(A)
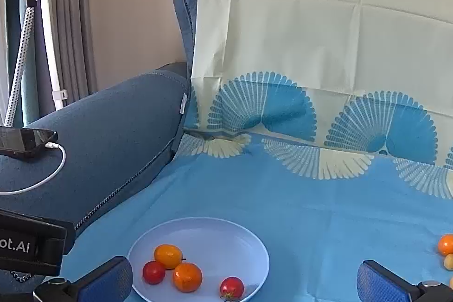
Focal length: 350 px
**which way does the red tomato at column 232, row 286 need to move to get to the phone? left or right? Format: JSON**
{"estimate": "left"}

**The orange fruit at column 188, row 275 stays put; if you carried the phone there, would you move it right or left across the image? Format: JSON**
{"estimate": "right"}

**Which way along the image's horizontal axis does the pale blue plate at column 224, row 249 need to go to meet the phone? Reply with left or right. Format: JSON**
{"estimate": "left"}

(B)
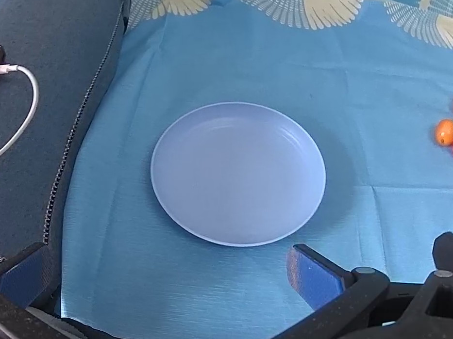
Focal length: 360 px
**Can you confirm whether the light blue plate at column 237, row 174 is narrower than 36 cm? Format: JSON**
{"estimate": true}

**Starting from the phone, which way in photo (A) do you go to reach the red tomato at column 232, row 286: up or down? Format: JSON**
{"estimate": "down"}

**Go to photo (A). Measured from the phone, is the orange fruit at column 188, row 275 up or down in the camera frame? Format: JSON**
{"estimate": "down"}

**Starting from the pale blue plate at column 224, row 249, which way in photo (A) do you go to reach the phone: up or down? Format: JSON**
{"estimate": "up"}

